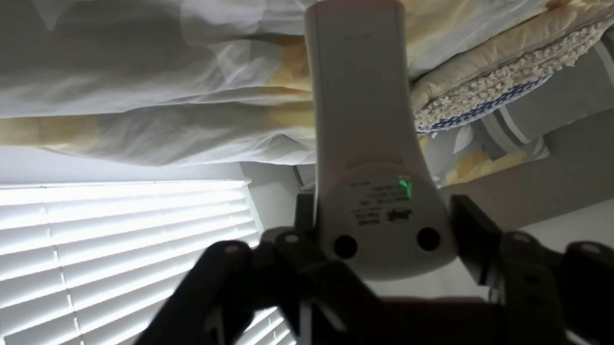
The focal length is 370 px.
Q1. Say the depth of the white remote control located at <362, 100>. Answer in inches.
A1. Around 6.7 in

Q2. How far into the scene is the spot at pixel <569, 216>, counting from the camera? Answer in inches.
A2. Around 73.5 in

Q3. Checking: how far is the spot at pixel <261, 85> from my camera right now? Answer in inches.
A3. Around 20.3 in

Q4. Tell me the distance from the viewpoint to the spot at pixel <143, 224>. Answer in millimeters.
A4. Around 923 mm

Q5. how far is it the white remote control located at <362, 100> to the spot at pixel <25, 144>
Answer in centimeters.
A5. Around 39.8 cm

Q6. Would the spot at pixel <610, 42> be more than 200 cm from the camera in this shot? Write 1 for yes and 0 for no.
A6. 0

